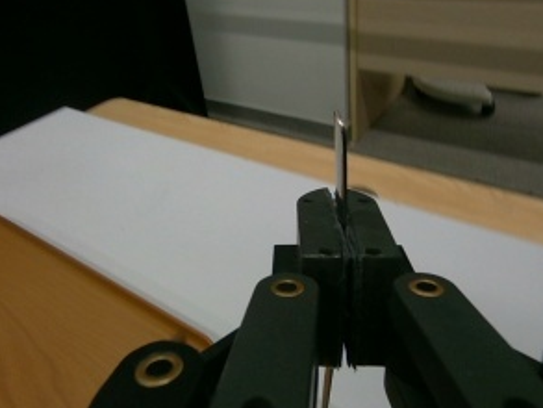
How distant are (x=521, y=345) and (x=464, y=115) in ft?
5.47

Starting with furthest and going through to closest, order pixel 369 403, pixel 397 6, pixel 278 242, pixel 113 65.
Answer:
pixel 113 65 → pixel 397 6 → pixel 278 242 → pixel 369 403

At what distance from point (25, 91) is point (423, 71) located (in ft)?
4.06

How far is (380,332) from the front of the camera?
7.9 cm

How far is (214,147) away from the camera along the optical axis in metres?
0.58

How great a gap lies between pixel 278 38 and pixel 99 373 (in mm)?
1454

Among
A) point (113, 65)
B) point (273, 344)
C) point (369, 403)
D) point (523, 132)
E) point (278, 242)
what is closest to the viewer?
point (273, 344)

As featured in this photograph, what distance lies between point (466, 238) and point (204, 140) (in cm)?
38.8

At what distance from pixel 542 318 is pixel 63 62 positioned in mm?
1392

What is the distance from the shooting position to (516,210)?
401 mm

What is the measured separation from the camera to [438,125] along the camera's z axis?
1.68m

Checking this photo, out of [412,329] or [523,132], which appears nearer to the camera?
[412,329]

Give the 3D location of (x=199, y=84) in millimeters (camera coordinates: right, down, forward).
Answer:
(-283, -475, 1610)

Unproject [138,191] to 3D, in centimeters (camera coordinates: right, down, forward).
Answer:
(-15.6, -1.4, 48.6)

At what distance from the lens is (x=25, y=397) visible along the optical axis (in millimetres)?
294

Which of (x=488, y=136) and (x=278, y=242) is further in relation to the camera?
(x=488, y=136)

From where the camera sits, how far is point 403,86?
1.93 metres

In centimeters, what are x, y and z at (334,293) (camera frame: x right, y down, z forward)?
(1.3, 1.8, 8.0)

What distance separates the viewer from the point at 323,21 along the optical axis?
54.59 inches

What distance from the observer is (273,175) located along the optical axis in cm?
47.8

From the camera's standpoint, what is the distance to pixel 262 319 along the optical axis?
63 millimetres

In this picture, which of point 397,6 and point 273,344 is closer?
point 273,344

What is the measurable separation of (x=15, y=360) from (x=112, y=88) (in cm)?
127.0
